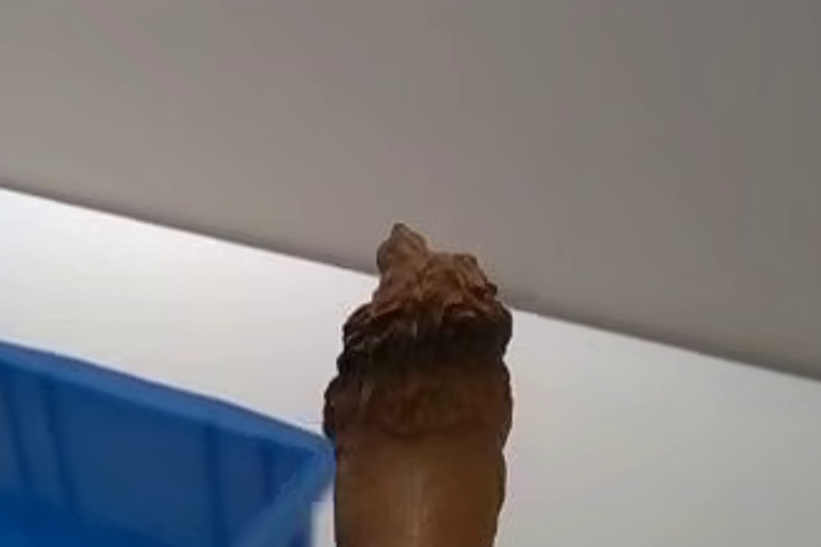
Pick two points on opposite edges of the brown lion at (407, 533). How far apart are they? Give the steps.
True size ~ 2.6 cm
Edges: (335, 533), (495, 533)
Apparent size = 495 - 335 = 160 px
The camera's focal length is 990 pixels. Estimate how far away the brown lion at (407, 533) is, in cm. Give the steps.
Distance = focal length * true size / apparent size = 990 * 2.6 / 160 = 16.1 cm
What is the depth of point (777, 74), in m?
0.457
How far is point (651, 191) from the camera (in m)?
0.509
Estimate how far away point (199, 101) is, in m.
0.592
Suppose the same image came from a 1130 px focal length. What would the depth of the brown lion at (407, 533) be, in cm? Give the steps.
Distance = focal length * true size / apparent size = 1130 * 2.6 / 160 = 18.4 cm
